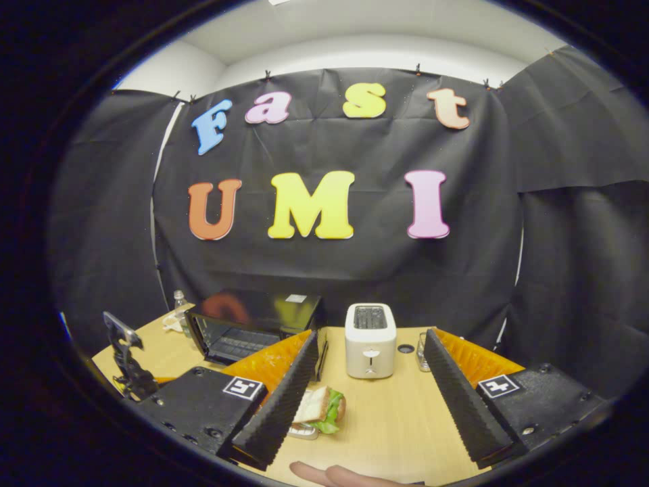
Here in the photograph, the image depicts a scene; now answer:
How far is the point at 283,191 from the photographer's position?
895 millimetres

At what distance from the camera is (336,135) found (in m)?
0.84

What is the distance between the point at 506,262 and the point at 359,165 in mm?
818

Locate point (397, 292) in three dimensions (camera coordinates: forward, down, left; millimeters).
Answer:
(838, 228, -291)

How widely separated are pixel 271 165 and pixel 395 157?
52.8 centimetres

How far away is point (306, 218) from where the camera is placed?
0.90 metres

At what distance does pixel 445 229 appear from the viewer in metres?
0.76

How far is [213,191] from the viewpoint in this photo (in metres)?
0.92

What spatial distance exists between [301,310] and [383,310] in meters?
0.25

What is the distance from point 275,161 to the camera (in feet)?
2.90

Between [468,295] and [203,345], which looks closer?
[203,345]

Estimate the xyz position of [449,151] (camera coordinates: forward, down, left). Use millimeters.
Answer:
(741, -452, -511)

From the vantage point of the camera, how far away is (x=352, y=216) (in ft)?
2.84

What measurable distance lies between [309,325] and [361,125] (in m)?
0.88

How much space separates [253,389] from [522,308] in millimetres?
1074

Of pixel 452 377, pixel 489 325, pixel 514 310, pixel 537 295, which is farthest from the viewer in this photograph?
pixel 489 325

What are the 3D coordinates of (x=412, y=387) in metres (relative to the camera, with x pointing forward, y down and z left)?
(0.414, 0.423, -0.206)

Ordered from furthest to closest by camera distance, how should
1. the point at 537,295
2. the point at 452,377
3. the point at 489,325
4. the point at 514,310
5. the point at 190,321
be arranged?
the point at 489,325
the point at 514,310
the point at 537,295
the point at 190,321
the point at 452,377

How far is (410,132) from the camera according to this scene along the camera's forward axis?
77.2cm

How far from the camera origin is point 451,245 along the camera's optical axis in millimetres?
788

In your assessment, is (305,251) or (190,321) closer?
(190,321)

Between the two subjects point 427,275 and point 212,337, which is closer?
point 212,337

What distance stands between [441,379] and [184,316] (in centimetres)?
59.5
